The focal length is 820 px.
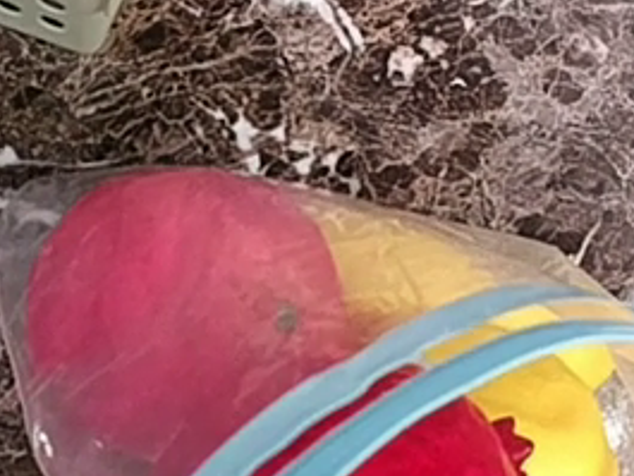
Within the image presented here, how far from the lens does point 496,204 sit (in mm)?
297

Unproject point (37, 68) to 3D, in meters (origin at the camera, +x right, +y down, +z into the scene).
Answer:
(-0.090, -0.055, 0.251)

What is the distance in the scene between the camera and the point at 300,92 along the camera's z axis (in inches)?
10.96

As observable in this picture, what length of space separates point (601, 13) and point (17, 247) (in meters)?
0.251

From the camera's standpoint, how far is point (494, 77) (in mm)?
304

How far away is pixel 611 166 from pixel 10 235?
0.747ft

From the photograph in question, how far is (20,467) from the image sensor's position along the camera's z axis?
0.233m

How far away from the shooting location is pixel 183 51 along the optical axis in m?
0.268

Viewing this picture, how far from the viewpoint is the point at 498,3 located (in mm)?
311

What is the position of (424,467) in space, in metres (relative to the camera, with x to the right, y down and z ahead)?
(0.017, 0.035, 0.124)

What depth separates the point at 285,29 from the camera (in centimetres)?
28.0

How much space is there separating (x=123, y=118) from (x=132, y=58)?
21mm

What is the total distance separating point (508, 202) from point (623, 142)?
6.4cm

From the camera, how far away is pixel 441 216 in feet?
0.946

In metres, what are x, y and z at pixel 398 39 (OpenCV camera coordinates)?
(0.031, -0.071, 0.294)

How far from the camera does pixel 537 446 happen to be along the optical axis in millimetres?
185
